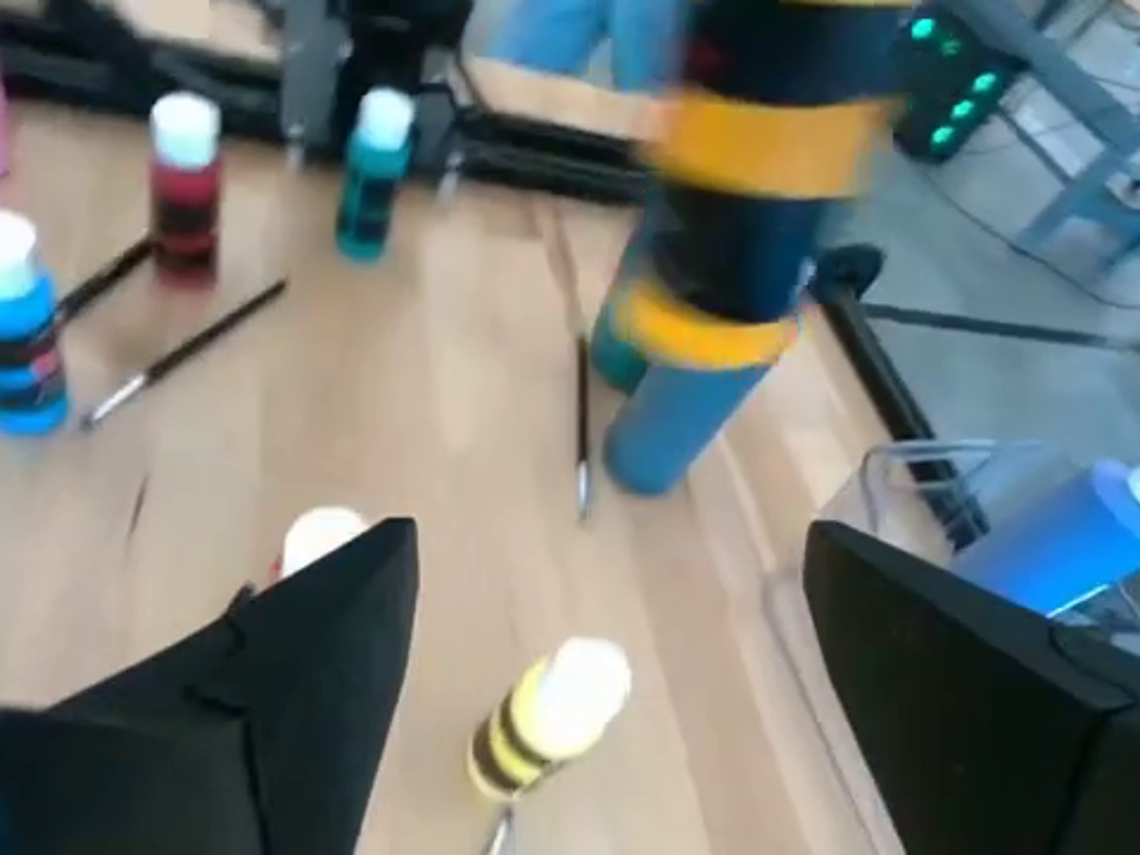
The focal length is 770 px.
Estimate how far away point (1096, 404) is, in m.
2.45
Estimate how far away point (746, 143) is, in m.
0.11
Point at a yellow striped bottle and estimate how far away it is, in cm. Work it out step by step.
Location: (542, 725)
Edges: (515, 684), (584, 752)
Span in the image = sqrt((584 - 515)^2 + (752 - 684)^2) = 97 px
Real span: about 3.3 cm
Distance from the camera = focal length * real span / span in the image = 770 * 3.3 / 97 = 26.2 cm
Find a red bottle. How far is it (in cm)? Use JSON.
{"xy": [184, 117], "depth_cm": 35.7}
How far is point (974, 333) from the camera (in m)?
2.47
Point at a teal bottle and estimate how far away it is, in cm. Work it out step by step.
Location: (378, 150)
Edges: (352, 257), (394, 91)
Span in the image = sqrt((394 - 352)^2 + (257 - 91)^2) = 171 px
Real span: about 10.3 cm
Distance from the camera = focal length * real span / span in the image = 770 * 10.3 / 171 = 46.4 cm
